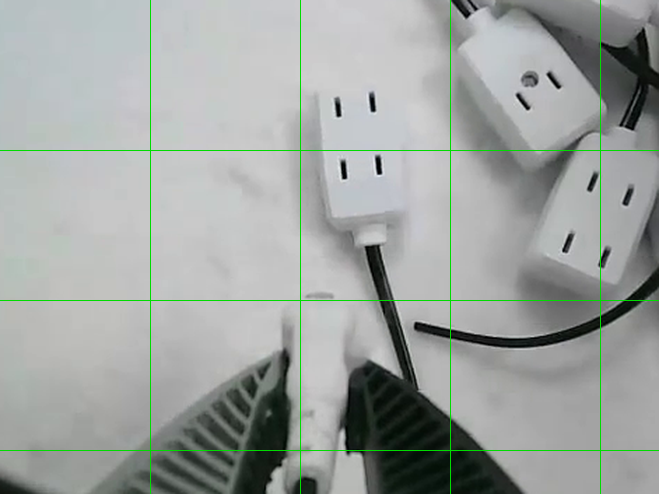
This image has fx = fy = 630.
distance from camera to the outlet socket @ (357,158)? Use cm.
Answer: 22.5
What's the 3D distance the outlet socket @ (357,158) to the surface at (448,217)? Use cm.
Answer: 4.0
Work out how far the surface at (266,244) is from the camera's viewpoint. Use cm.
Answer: 24.2
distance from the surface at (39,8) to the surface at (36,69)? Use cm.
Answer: 2.8
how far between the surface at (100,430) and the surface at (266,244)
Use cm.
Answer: 9.6
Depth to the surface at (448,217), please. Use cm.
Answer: 23.1
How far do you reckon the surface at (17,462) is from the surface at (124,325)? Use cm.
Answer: 6.8
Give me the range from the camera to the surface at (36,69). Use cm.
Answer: 27.4
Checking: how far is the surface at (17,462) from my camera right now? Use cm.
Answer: 24.9
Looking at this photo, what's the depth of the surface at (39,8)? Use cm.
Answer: 27.8
